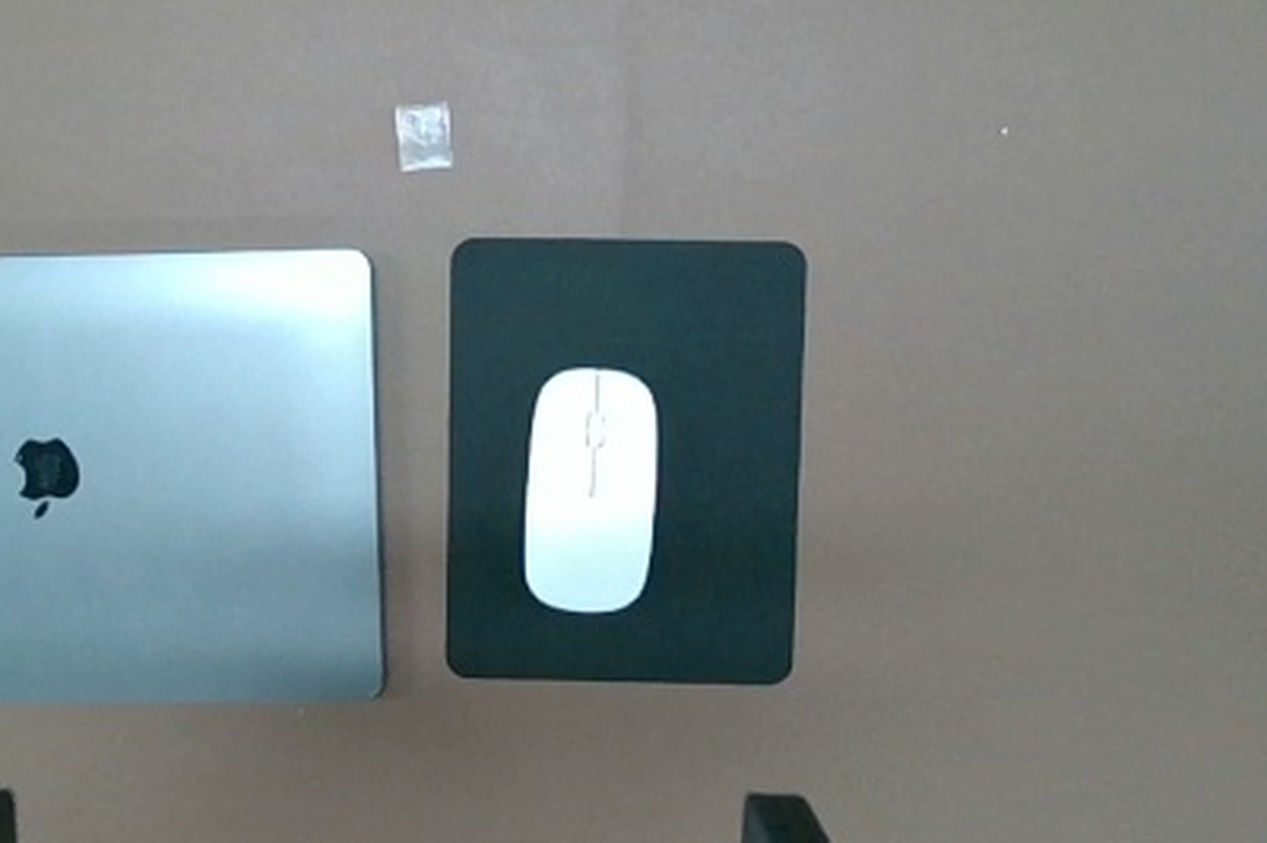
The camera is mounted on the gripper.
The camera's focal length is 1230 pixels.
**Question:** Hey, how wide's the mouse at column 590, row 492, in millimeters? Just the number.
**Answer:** 59

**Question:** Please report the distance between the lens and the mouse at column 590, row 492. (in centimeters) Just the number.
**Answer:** 58

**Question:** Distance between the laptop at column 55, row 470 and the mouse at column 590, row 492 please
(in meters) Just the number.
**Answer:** 0.25

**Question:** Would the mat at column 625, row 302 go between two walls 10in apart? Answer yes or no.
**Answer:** yes

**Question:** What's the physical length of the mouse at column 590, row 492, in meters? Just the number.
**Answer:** 0.12

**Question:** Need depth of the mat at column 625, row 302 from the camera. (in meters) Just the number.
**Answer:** 0.57

